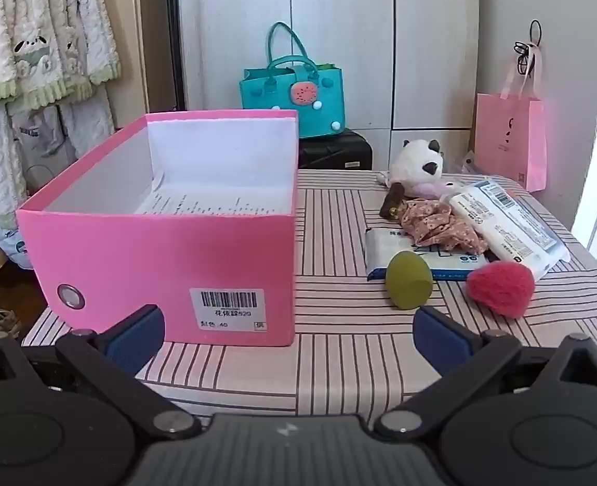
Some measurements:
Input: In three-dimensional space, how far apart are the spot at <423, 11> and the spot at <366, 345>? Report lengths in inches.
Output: 48.9 in
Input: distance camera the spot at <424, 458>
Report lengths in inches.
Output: 2.0 in
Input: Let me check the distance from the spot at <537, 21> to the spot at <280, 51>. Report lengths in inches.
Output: 32.3 in
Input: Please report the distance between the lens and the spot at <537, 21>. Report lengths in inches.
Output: 33.4 in
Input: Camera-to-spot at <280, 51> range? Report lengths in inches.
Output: 44.3 in
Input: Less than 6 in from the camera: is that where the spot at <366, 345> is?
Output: Nope
